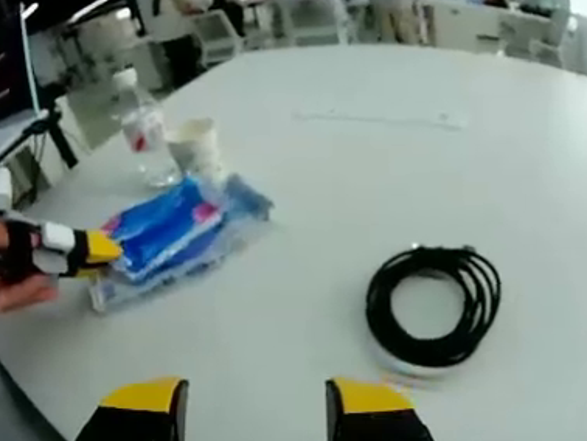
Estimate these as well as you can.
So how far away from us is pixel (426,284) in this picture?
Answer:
approximately 26.4 cm
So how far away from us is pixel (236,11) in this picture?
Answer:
approximately 252.8 cm
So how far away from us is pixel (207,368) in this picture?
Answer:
approximately 23.2 cm
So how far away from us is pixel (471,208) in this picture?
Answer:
approximately 32.4 cm
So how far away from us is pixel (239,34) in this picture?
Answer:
approximately 258.7 cm
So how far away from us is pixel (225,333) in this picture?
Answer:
approximately 25.7 cm
